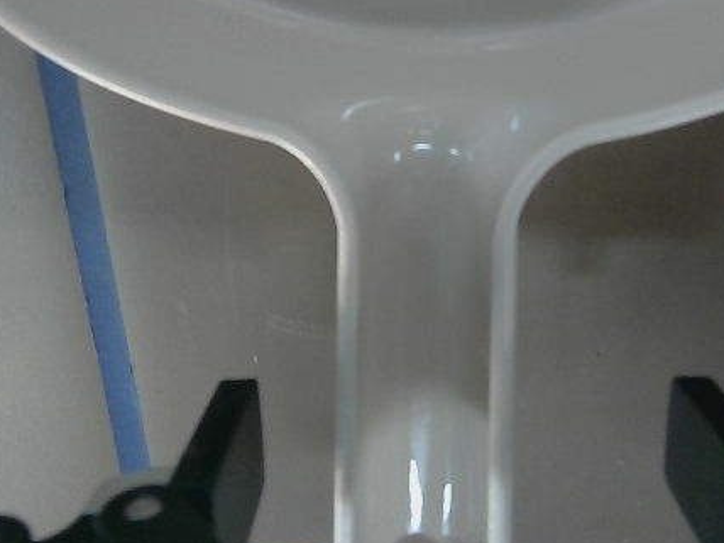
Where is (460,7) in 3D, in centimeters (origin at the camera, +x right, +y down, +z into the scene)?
(2.3, -6.1, 17.9)

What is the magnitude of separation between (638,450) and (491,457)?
0.280 ft

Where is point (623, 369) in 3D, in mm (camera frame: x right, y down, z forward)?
(71, 27, 212)

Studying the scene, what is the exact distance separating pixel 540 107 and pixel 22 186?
142 mm

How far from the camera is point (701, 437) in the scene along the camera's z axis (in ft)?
0.417

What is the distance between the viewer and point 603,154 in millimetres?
191

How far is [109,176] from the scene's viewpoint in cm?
21.3

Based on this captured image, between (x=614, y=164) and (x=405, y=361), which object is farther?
(x=614, y=164)

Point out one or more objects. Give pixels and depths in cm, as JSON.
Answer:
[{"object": "dustpan handle", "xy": [420, 332], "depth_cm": 15.5}]

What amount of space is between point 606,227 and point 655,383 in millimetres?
47

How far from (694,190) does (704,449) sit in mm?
86

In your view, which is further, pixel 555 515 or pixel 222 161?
pixel 555 515

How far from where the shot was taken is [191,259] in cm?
21.8

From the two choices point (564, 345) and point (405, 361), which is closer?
point (405, 361)

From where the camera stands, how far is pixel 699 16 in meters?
0.157

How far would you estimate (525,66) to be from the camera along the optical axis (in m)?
0.164

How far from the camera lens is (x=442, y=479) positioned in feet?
0.509

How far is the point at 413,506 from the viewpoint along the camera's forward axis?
0.511 ft
